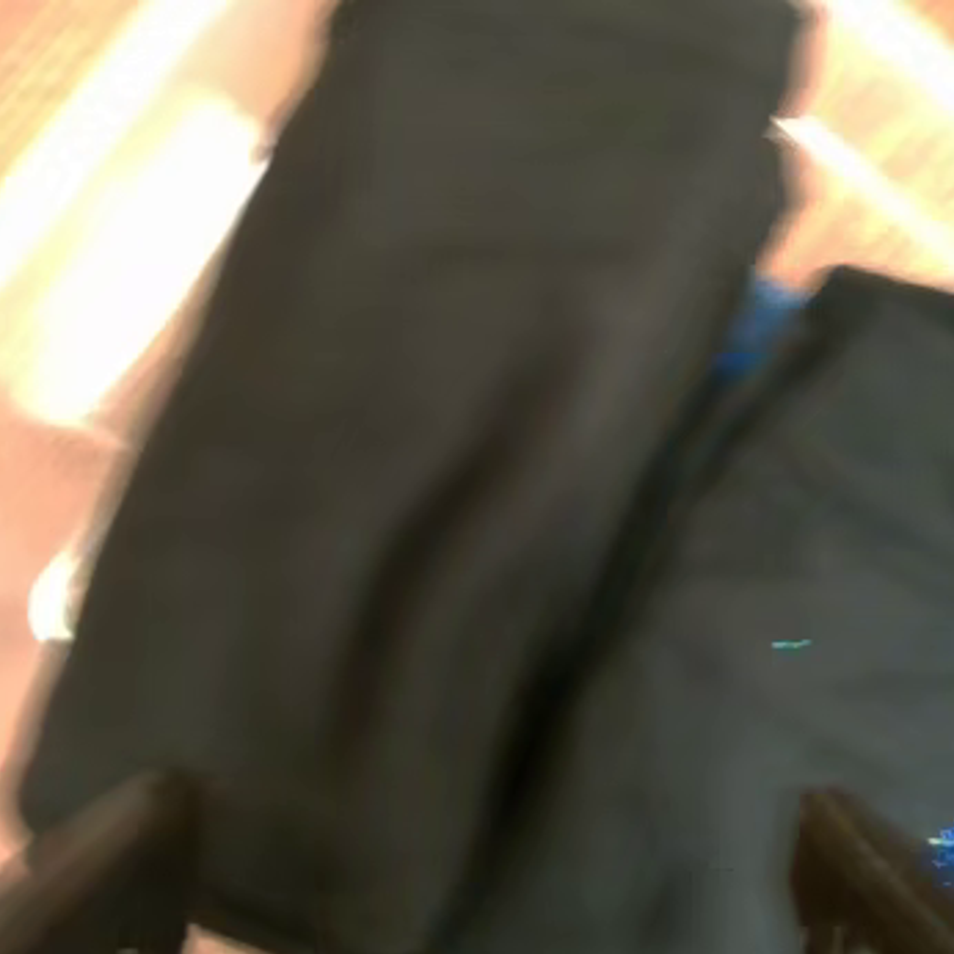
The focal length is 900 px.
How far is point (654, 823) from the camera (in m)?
0.190
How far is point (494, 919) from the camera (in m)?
0.195
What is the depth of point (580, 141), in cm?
19.4
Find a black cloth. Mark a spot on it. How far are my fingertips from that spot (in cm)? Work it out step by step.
Where the fingertips would meet: at (484, 815), depth ~ 9.5 cm
Black cloth: at (519, 202), depth ~ 19.3 cm
Forward = object depth - fingertip depth = 19.3 - 9.5 = 9.8 cm
Right of the fingertips ~ 0.7 cm
Down from the fingertips ~ -9.7 cm
Straight-line distance = sqrt(forward**2 + right**2 + down**2) = sqrt(9.8**2 + 0.7**2 + (-9.7)**2) = 13.8 cm
